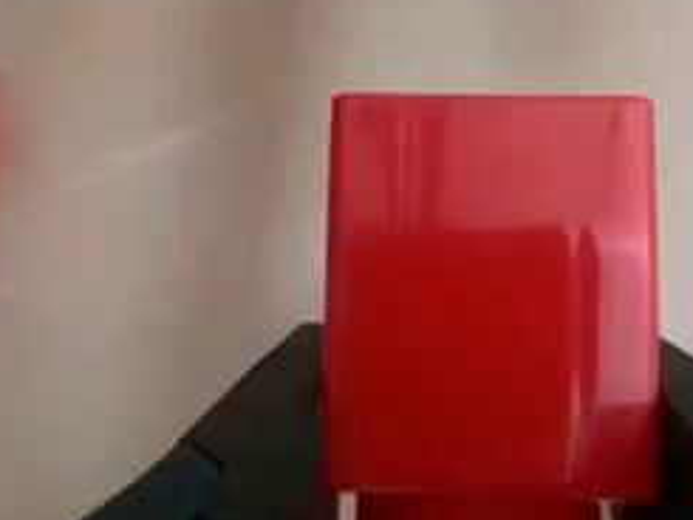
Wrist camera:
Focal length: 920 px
[INFO] estimated width of the red block at 493,247 (cm): 2.9
